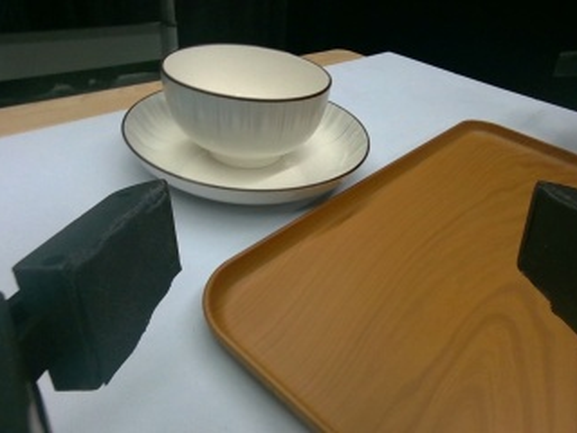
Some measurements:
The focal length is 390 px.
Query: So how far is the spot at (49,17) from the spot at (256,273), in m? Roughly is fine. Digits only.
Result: 1.99
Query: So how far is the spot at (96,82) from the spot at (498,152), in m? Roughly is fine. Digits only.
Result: 2.16
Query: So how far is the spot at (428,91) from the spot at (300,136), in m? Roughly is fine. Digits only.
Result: 0.33
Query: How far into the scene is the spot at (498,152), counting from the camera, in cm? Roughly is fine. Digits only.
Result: 38
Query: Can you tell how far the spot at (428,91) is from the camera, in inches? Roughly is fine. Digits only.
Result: 20
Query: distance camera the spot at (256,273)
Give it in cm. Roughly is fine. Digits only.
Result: 22
